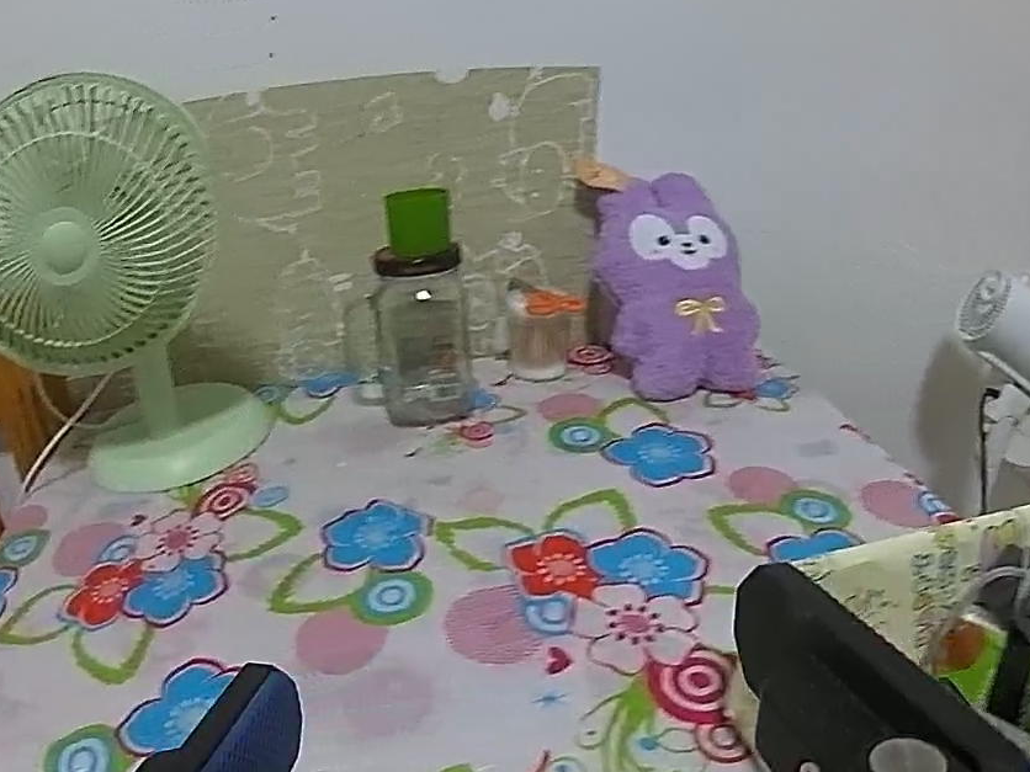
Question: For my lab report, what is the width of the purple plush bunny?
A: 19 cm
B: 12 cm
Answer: B

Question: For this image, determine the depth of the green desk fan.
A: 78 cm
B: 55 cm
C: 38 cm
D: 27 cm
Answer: C

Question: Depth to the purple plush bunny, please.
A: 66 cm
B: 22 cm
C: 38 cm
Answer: A

